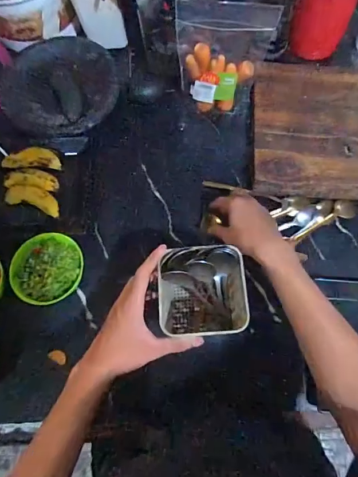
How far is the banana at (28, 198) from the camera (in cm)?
66.1
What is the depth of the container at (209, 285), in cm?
54.2
